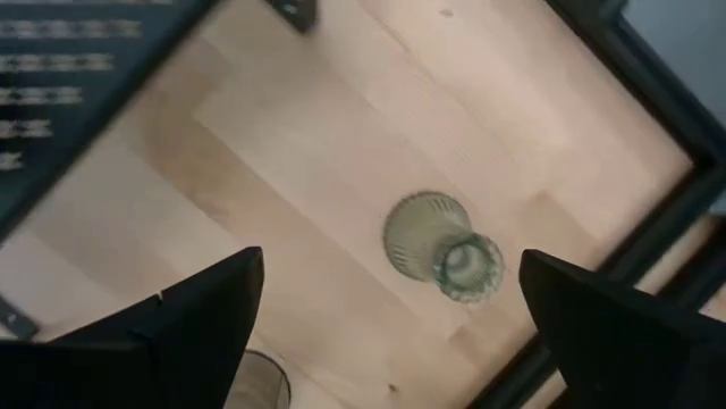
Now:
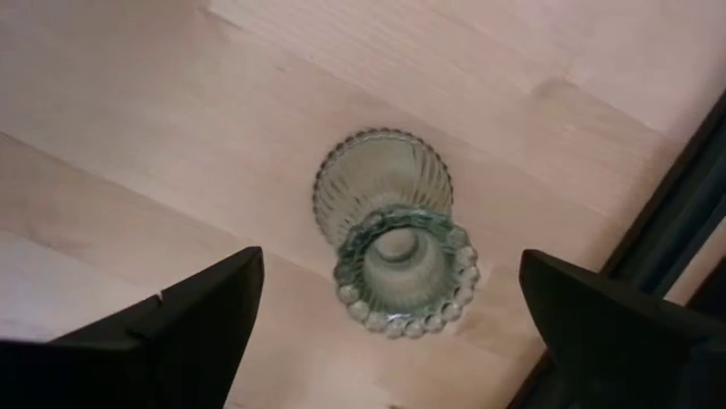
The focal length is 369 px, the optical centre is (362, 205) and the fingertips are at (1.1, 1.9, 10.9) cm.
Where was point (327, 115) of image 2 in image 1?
[410, 174]
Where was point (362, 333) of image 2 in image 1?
[387, 324]
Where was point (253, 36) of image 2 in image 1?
[385, 120]
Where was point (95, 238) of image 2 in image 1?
[235, 209]
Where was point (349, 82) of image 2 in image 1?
[430, 161]
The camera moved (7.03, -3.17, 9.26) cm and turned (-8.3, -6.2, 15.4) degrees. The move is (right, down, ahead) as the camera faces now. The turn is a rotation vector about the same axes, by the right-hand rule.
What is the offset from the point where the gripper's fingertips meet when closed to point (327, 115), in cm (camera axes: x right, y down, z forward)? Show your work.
In image 1: (410, 174)
Lens distortion: small
Without the rotation = (410, 174) rotated by (8.3, 6.2, -15.4) degrees = (435, 101)
Shift in x = 435 - 327 = 108 px
Pixels from centre = 435 - 362 = 73 px
Depth = (focal length · move right - pixels from centre · move ahead) / shift = (369 · 7.03 - 73 · 9.26) / 108 = (2594.07 - 675.98) / 108 = 1918.09 / 108 = 17.8 cm
Right of the camera = (x - centre x) · depth / focal length = (327 - 362) · 17.8 / 369 = -1.7 cm
Down from the camera = (y - centre y) · depth / focal length = (115 - 205) · 17.8 / 369 = -4.3 cm
From the fingertips = (right, down, depth) - fingertips = (-1.7, -4.3, 17.8) - (1.1, 1.9, 10.9) = (-2.8, -6.2, 6.9) cm
Between the fingers? no
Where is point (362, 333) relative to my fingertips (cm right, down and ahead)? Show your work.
In image 1: (387, 324)
Lens distortion: small
Without the rotation = (387, 324) rotated by (8.3, 6.2, -15.4) degrees = (449, 253)
Shift in x = 449 - 362 = 87 px
Pixels from centre = 449 - 362 = 87 px
Depth = (focal length · move right - pixels from centre · move ahead) / shift = (369 · 7.03 - 87 · 9.26) / 87 = (2594.07 - 805.62) / 87 = 1788.45 / 87 = 20.6 cm
Right of the camera = (x - centre x) · depth / focal length = (362 - 362) · 20.6 / 369 = 0.0 cm
Down from the camera = (y - centre y) · depth / focal length = (333 - 205) · 20.6 / 369 = 7.1 cm
From the fingertips = (right, down, depth) - fingertips = (0.0, 7.1, 20.6) - (1.1, 1.9, 10.9) = (-1.1, 5.2, 9.7) cm
Between the fingers? no
